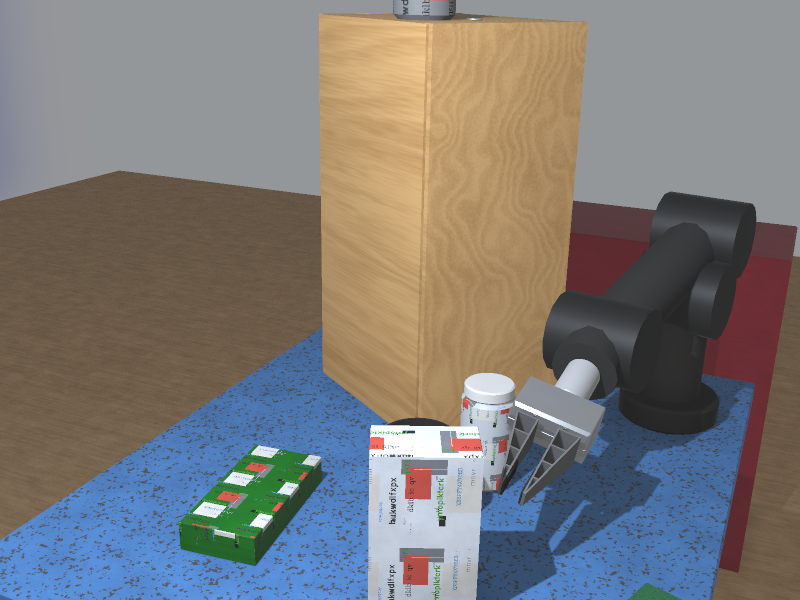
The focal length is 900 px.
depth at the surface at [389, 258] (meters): 1.154
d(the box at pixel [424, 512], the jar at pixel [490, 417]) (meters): 0.235
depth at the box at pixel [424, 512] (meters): 0.816
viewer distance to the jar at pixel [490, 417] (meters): 1.028
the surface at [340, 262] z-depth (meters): 1.274
